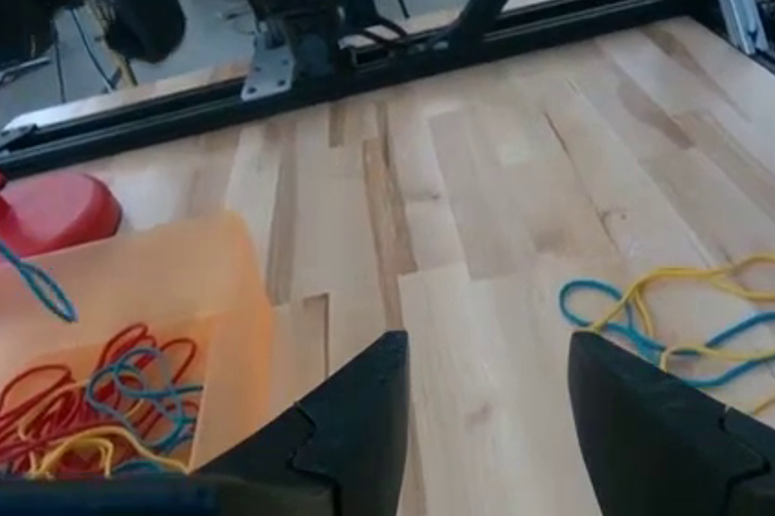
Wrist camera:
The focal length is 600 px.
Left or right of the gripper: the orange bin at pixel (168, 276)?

Left.

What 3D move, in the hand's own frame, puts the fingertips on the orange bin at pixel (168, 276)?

0.172 m to the left, 0.079 m down and 0.232 m forward.

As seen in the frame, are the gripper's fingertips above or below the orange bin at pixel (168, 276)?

Below.

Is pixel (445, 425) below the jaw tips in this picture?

Yes.

